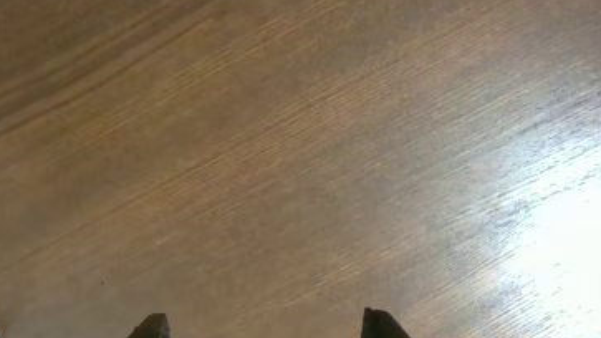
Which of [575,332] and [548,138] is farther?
[575,332]

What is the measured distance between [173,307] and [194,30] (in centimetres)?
17.6

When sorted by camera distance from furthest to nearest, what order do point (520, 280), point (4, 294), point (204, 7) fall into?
point (520, 280) → point (4, 294) → point (204, 7)

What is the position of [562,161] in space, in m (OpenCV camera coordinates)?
(0.162, -0.005, 0.350)

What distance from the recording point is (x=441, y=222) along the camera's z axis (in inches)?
13.80

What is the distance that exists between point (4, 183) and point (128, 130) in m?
0.086

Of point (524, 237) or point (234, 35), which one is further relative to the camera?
point (524, 237)

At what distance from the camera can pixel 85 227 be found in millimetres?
332

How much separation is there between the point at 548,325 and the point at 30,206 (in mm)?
344

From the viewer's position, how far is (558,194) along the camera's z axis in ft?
1.160

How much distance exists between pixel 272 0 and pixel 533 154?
188 millimetres

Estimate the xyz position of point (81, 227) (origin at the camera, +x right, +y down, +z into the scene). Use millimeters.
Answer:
(-139, 37, 332)

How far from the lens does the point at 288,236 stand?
344 millimetres

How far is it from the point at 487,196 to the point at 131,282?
23.3cm

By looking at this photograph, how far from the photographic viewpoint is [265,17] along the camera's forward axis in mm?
317

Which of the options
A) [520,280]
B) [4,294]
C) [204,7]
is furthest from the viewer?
[520,280]

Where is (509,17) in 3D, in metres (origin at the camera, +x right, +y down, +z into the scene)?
(0.124, -0.091, 0.330)

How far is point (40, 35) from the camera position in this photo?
307 millimetres

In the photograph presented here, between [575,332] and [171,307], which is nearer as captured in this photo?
[171,307]

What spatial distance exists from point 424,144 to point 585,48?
11.2cm

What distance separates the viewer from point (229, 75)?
322 mm

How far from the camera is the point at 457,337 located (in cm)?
36.7

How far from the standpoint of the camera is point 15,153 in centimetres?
31.9
